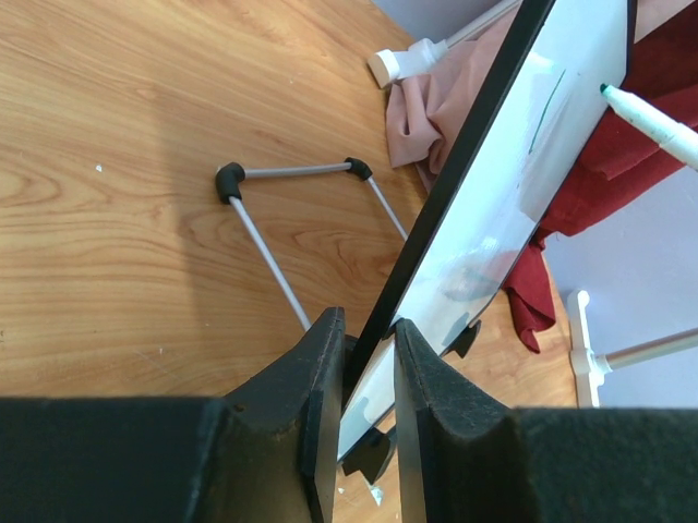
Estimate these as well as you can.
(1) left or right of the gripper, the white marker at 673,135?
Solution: right
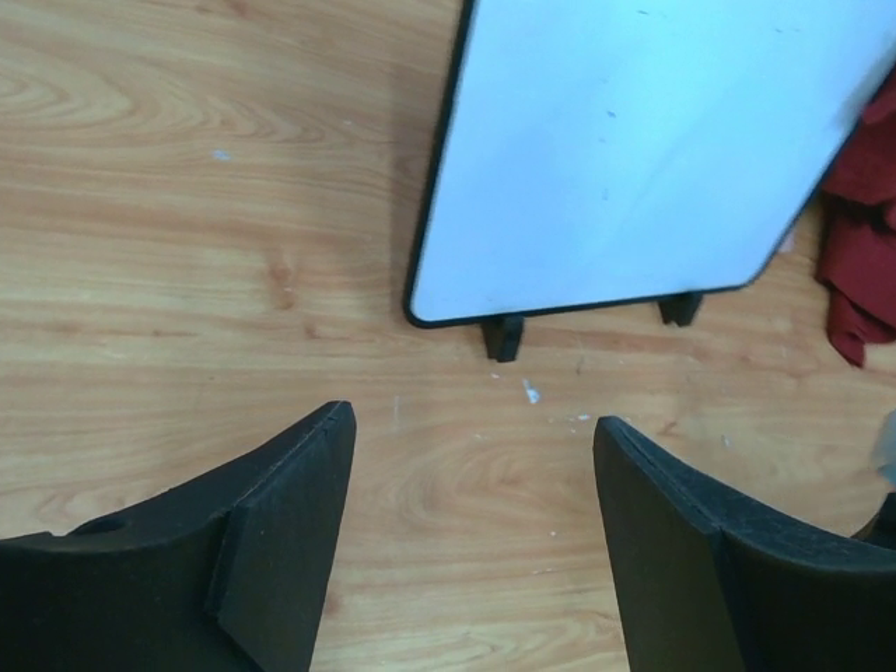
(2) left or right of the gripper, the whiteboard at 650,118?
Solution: right
